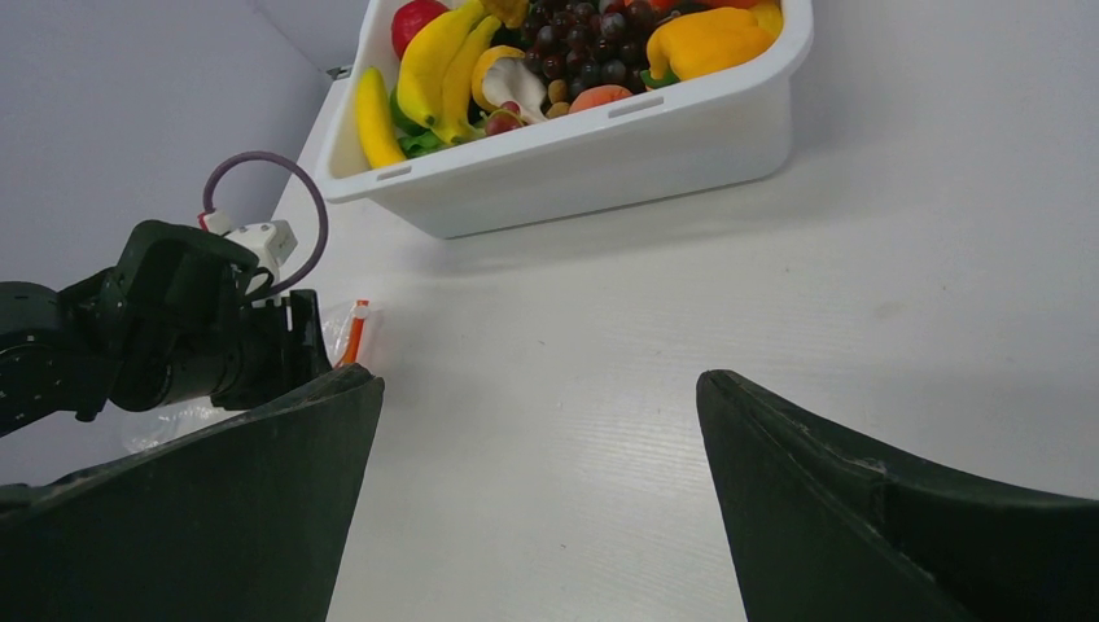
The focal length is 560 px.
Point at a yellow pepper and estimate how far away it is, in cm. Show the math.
Position in the image: (708, 42)
Edges: (648, 57), (760, 27)
Size in the image = √((760 - 648)² + (57 - 27)²) = 116 px
Real size ≈ 7.5 cm
Distance = focal length × real size / size in the image = 560 × 7.5 / 116 = 36.2 cm
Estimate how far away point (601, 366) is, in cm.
46.2
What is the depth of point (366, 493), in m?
0.527
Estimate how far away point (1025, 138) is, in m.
0.376
